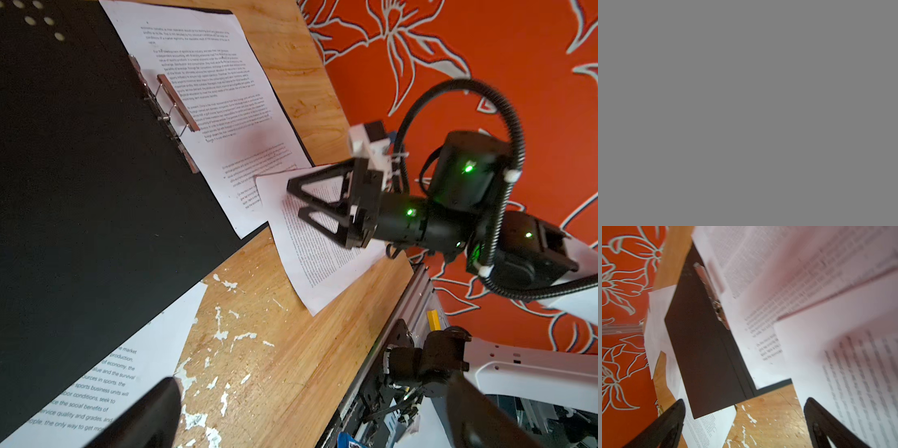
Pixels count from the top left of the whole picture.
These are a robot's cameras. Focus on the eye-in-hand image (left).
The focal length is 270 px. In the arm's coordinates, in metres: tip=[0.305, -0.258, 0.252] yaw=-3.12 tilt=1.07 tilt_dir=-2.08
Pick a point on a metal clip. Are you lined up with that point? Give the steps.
Metal clip: at (177, 105)
Spot straight below the gripper: (133, 370)
Gap right in the image ≈ -0.018 m (measured parallel to the ground, though from here the point appears right of the landing spot)
Gap up in the image ≈ 0.266 m
Image right, in the arm's axes = (cos(yaw), sin(yaw)) = (cos(-3.12), sin(-3.12)) = (-1.000, -0.022)
Image up, in the arm's axes = (-sin(yaw), cos(yaw)) = (0.022, -1.000)
Move = gap right × image right + gap up × image up = -0.018 × (-1.000, -0.022) + 0.266 × (0.022, -1.000) = (0.024, -0.266) m
Target = tip + move = (0.305, -0.258) + (0.024, -0.266) = (0.329, -0.524) m
Length of the move = √(0.024² + (-0.266)²) = 0.267 m
Lined up (within 0.02 m)? 0.267 ≥ 0.02, so no
